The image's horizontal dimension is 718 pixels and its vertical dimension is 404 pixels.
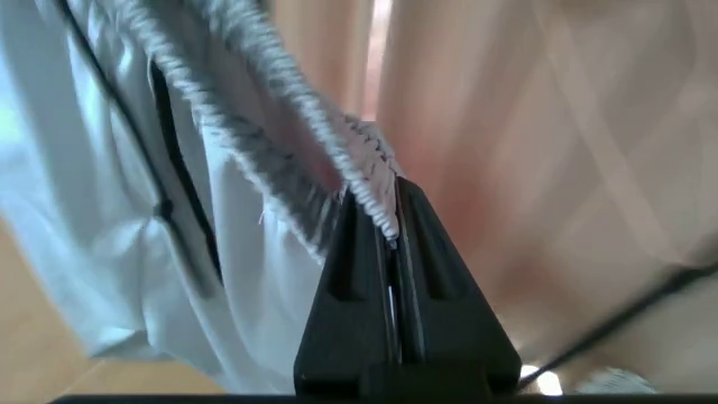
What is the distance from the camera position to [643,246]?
65.2 cm

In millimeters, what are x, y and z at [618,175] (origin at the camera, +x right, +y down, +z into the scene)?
(430, -46, 592)

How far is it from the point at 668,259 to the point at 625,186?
180 millimetres

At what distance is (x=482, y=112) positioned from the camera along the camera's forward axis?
2.146ft

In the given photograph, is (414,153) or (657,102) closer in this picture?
(657,102)

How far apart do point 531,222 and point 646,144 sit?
0.26 m

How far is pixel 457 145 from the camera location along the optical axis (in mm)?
730

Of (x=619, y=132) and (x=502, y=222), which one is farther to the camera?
(x=502, y=222)

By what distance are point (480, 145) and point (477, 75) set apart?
13.9cm

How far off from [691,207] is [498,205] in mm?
305

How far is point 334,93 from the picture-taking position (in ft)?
2.70

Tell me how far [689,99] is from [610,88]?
0.297ft

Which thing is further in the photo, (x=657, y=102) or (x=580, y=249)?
(x=580, y=249)

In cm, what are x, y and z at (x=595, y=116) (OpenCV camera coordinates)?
(36.6, -13.5, 55.4)

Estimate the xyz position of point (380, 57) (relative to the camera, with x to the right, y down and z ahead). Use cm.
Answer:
(4.5, -27.7, 68.9)

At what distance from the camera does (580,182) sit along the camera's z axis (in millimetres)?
637

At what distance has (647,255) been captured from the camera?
66.1cm

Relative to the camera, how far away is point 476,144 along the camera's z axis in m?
0.70

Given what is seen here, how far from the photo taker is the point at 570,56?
522 mm

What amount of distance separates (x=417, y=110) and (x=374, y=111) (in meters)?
0.10

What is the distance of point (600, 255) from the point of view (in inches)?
27.94
